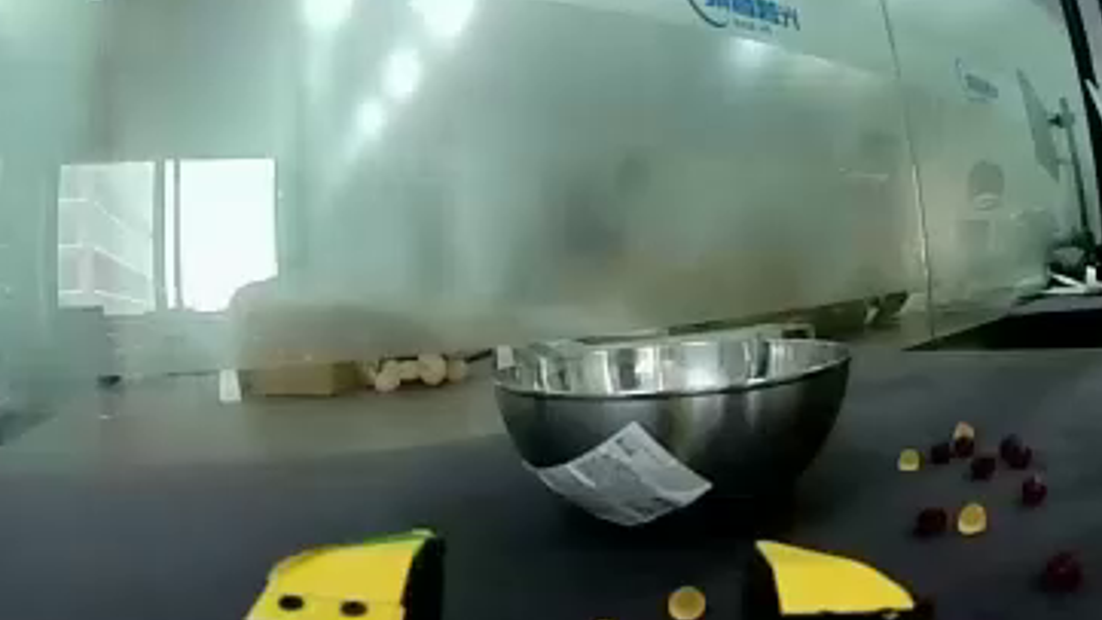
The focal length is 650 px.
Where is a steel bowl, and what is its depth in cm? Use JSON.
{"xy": [746, 407], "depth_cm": 26.7}
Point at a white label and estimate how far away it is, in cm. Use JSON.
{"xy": [630, 481], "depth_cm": 28.2}
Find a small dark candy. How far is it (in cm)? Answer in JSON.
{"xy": [1063, 575], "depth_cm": 17.7}
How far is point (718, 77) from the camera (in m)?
0.86
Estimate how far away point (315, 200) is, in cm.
58.7
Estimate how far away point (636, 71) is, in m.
0.79
